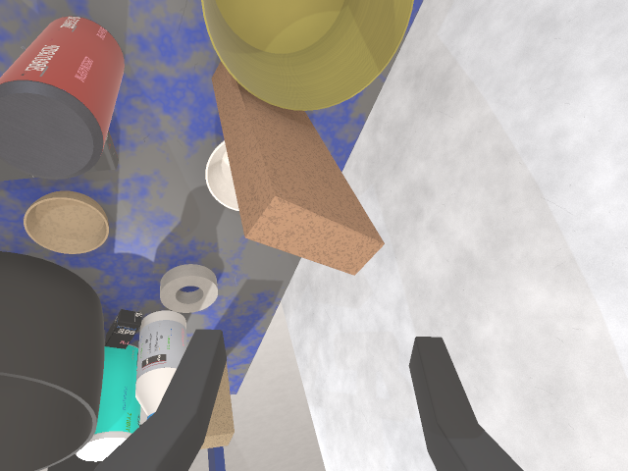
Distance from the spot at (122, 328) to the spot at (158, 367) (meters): 0.074 m
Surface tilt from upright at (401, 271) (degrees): 0 deg
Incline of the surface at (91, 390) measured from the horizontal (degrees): 90 deg
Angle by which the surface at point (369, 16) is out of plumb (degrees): 7 deg
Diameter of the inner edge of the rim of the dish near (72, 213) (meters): 0.064 m
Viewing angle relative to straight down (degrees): 44 deg
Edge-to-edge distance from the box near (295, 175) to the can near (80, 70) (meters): 0.065 m
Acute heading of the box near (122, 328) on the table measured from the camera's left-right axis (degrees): 53 deg
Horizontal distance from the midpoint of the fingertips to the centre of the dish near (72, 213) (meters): 0.207 m
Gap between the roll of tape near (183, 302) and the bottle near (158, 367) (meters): 0.021 m
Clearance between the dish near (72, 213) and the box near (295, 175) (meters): 0.157 m
